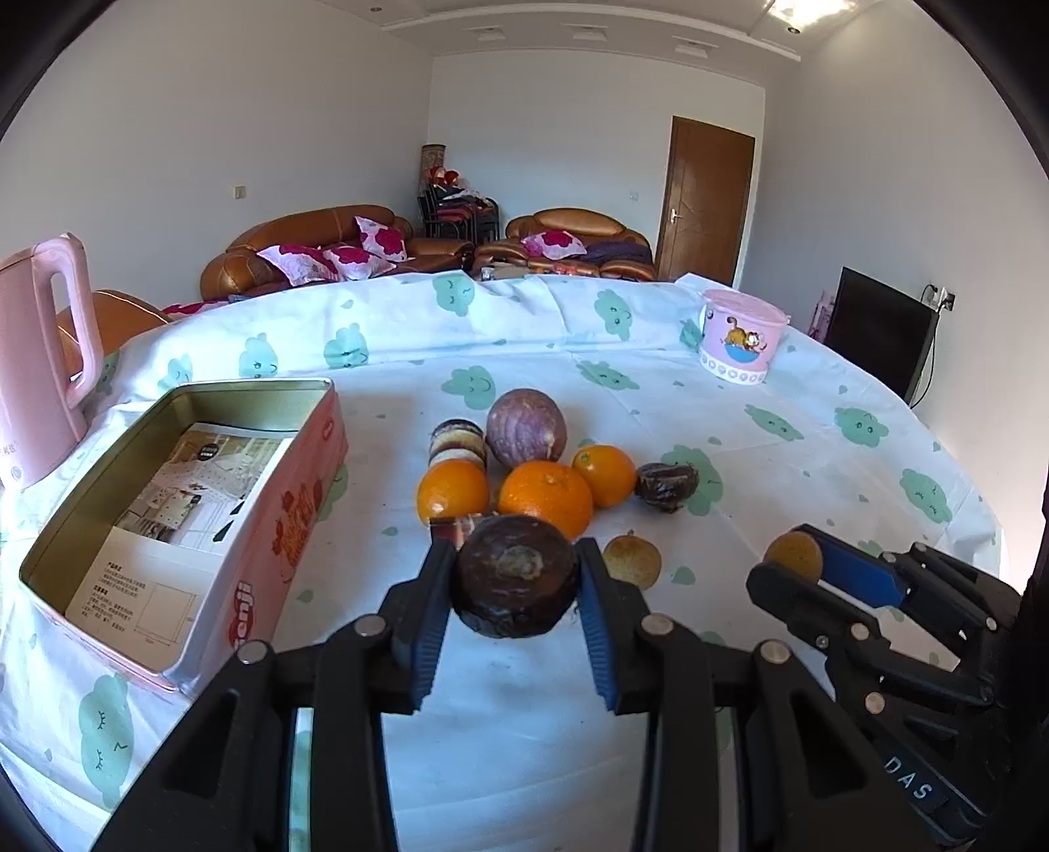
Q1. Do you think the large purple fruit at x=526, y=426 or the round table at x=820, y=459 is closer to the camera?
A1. The large purple fruit

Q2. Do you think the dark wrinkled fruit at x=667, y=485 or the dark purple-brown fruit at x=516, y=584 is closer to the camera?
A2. The dark purple-brown fruit

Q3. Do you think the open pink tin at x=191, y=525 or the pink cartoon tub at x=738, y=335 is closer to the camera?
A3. The open pink tin

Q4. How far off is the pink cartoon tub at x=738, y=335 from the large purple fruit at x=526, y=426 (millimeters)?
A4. 286 millimeters

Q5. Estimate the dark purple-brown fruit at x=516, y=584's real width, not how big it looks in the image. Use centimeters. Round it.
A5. 3 centimeters

